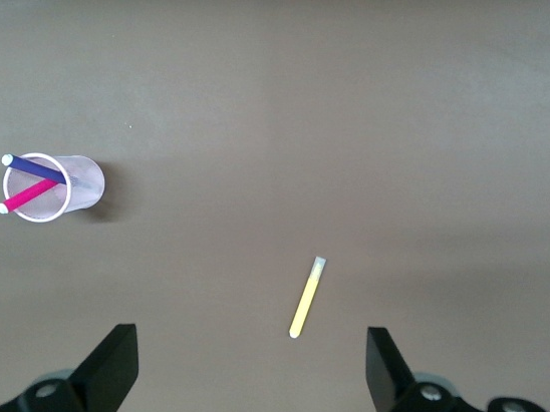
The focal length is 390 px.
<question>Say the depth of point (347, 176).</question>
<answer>0.580 meters.</answer>
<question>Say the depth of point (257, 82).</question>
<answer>0.569 meters.</answer>
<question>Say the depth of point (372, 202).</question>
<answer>0.583 meters.</answer>
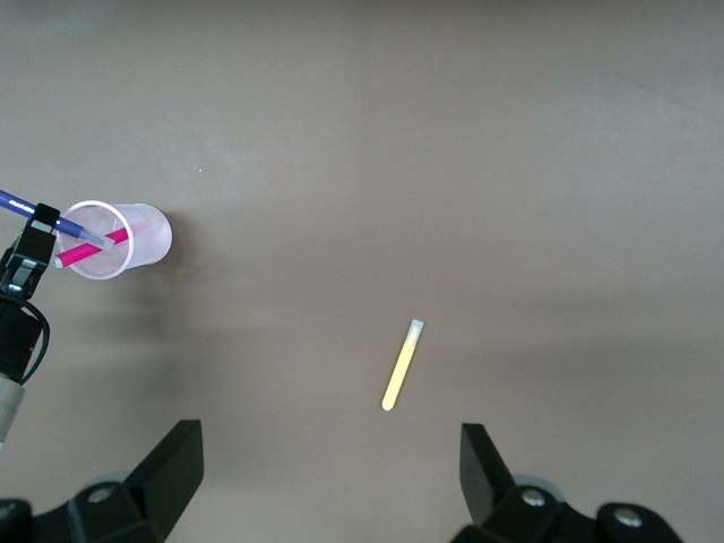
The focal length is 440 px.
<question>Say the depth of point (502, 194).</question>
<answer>0.561 meters.</answer>
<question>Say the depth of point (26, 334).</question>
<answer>0.403 meters.</answer>
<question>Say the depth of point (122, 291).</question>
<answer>0.608 meters.</answer>
